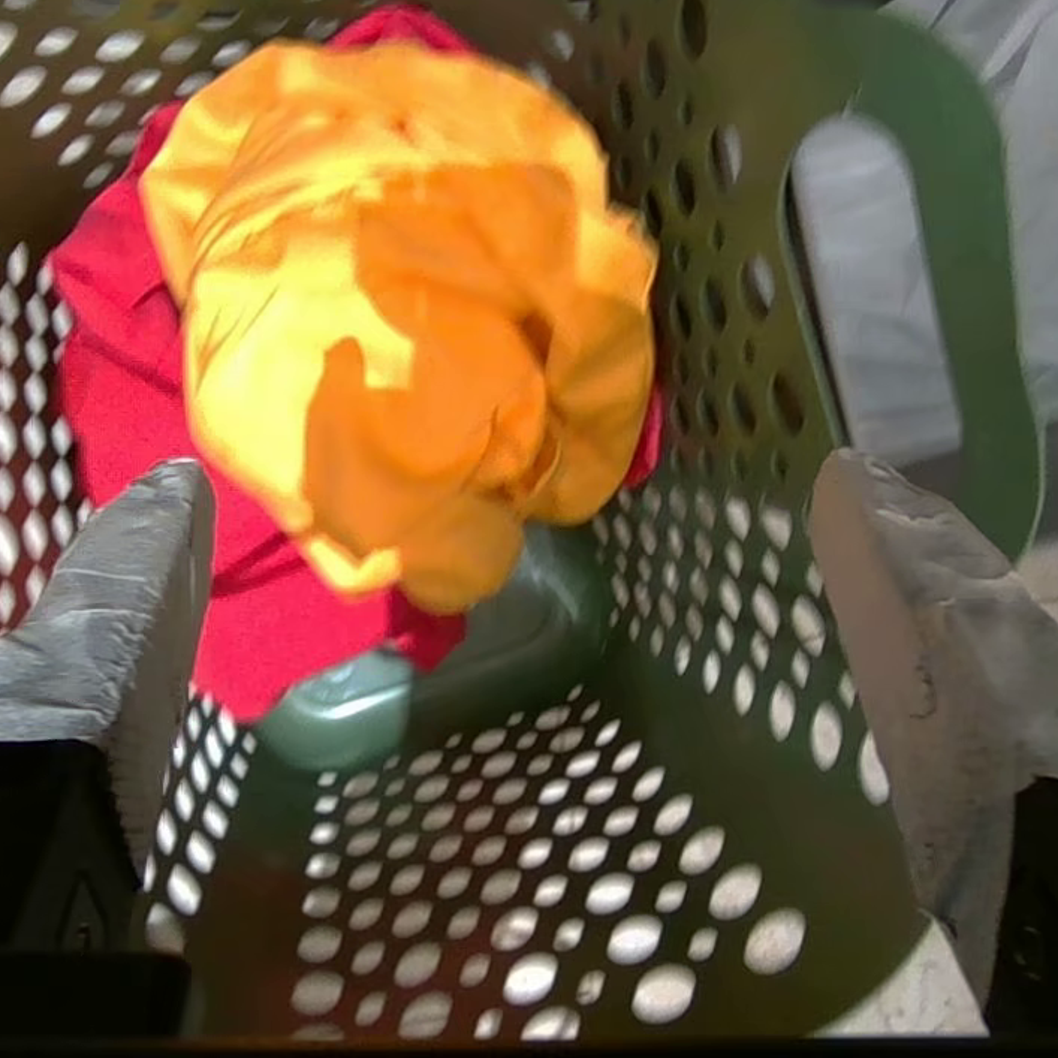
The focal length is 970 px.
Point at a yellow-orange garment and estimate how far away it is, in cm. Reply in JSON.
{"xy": [407, 259], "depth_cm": 31.9}
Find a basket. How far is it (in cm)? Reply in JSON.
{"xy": [606, 868], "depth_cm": 38.4}
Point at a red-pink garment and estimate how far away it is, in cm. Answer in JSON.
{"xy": [288, 629], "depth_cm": 44.3}
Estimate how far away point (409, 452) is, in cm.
33.3
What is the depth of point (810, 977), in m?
0.286
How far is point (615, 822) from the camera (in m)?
0.418
